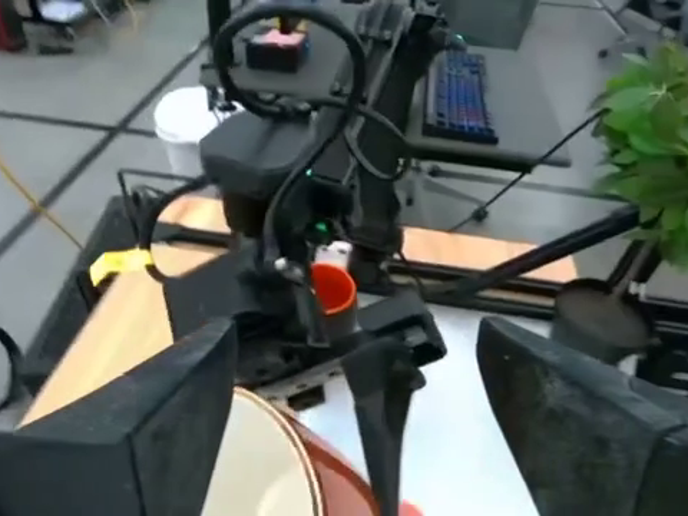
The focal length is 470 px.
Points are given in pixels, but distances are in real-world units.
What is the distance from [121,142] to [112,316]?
2214 millimetres

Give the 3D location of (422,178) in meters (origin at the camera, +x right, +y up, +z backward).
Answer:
(0.395, 0.405, -2.401)

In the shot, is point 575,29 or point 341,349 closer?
point 341,349

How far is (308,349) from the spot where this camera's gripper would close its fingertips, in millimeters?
153

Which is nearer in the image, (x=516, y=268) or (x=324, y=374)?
(x=324, y=374)

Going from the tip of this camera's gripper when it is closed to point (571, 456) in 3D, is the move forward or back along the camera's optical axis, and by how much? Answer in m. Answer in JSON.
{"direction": "back", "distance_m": 0.034}

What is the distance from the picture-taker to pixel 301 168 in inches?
10.38

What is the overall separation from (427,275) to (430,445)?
0.29 m

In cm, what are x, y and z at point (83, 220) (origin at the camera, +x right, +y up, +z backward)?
(-116.9, 17.1, -200.7)

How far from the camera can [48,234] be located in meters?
1.94

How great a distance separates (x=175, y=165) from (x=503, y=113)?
3.513 feet

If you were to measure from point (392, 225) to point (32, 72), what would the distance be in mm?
3408

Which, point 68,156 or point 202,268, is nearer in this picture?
point 202,268

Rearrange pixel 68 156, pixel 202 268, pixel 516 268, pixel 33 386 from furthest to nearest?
pixel 68 156 > pixel 33 386 > pixel 516 268 > pixel 202 268

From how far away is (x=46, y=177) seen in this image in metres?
2.21

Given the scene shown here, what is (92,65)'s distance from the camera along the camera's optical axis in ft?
10.27

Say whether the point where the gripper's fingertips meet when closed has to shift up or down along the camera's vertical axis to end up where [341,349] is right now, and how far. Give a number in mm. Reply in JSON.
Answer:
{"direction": "down", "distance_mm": 29}

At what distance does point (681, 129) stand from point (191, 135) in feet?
4.51

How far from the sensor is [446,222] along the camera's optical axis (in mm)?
2151

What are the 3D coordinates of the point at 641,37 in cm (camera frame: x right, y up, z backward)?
(220.5, 163.5, -357.4)

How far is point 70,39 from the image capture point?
3.43 meters

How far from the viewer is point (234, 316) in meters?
0.22

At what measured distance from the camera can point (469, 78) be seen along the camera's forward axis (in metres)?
1.23

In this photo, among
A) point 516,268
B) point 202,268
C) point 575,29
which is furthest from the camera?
point 575,29

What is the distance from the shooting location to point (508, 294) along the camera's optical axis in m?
0.77

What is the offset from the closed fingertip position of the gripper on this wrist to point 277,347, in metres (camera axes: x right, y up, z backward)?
(-0.040, -0.029, -0.141)

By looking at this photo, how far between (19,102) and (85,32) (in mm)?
1216
